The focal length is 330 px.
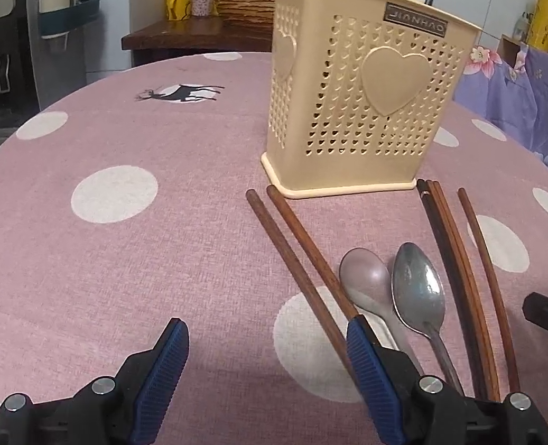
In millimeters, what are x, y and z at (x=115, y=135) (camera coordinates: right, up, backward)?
(-155, 87, -285)

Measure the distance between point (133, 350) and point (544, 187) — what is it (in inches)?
19.98

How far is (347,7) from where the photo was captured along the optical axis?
14.5 cm

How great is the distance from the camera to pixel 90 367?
127 millimetres

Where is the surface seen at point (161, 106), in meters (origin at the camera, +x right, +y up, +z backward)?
(-0.127, 0.134, -0.339)

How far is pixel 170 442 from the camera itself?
11.0 cm

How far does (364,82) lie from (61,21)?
0.728 m

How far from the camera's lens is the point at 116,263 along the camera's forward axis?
0.577ft

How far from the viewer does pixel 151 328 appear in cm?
14.9

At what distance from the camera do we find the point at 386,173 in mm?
250

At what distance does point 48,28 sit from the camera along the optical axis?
1.659 ft

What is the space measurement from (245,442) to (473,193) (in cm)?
30.1

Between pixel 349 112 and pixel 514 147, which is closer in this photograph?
pixel 349 112

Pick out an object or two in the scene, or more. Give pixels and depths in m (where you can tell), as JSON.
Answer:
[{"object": "wooden counter", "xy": [188, 32], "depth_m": 0.705}, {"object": "pink dotted table", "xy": [109, 265], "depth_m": 0.174}, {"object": "water dispenser", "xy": [3, 58]}, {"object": "cream perforated utensil holder", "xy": [365, 106], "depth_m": 0.199}]

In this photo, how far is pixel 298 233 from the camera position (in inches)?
8.16

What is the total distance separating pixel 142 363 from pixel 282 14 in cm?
20.4

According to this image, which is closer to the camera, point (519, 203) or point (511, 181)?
point (519, 203)

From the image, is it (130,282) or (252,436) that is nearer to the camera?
(252,436)
